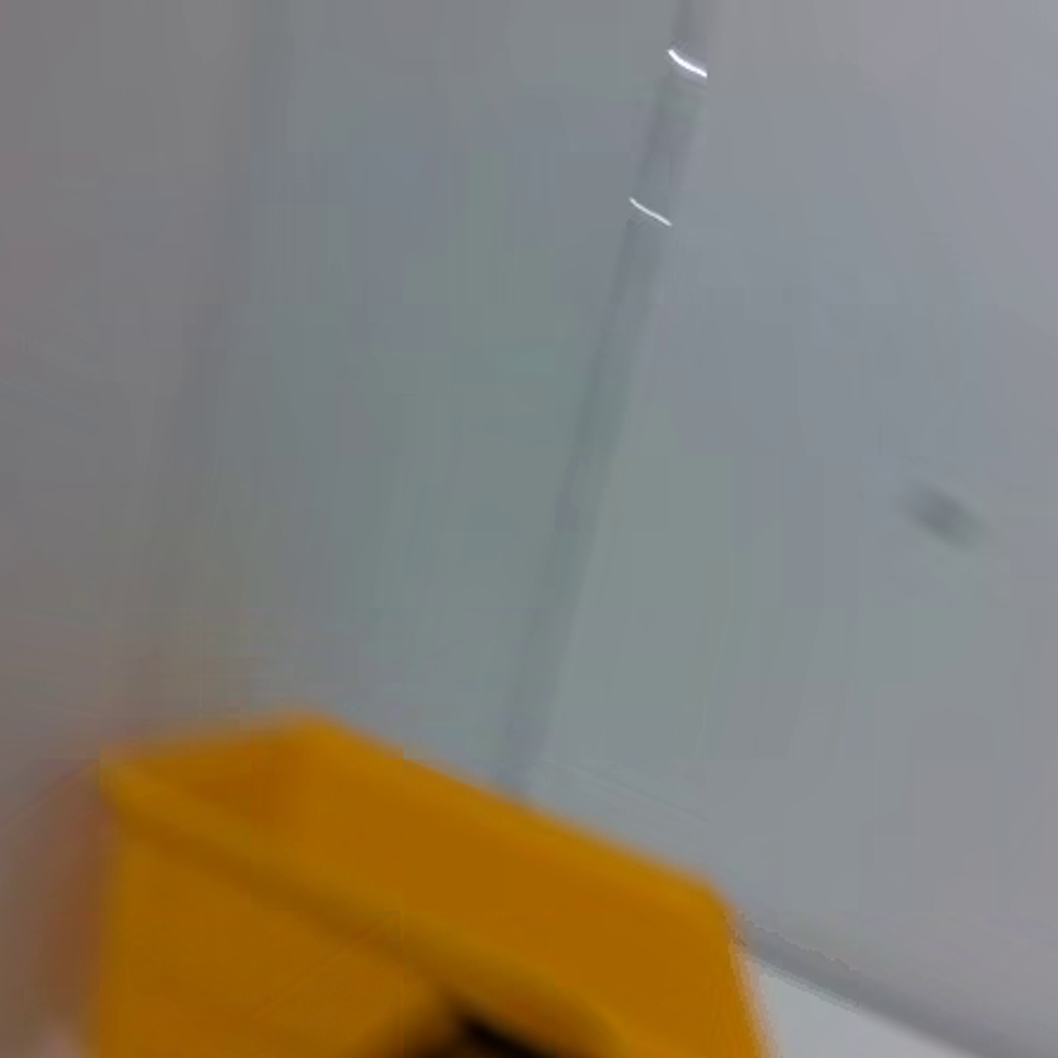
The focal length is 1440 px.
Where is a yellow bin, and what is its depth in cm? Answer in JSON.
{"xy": [326, 900], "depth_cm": 44.8}
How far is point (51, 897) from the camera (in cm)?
50.0
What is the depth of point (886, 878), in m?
0.802
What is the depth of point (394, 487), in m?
0.644
